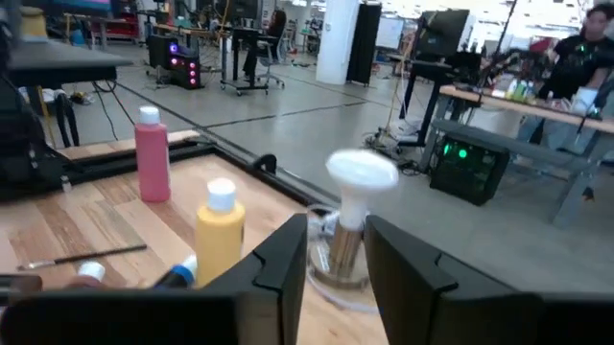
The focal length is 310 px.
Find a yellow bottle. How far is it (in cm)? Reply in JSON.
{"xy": [222, 235], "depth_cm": 30.9}
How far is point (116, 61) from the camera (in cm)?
95.5
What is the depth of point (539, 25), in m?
3.519
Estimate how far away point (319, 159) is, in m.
2.999
